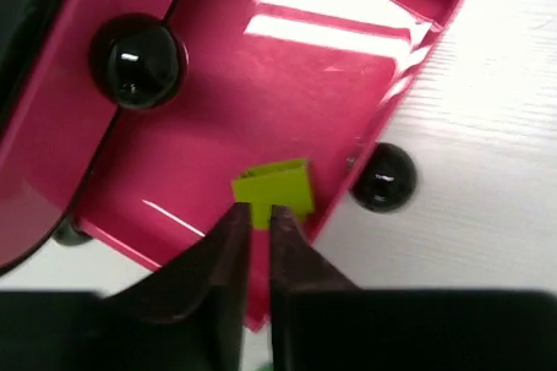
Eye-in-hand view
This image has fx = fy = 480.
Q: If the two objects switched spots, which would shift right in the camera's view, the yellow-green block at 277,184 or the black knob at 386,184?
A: The yellow-green block.
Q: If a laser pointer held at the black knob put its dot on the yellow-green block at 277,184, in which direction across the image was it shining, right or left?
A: Left.
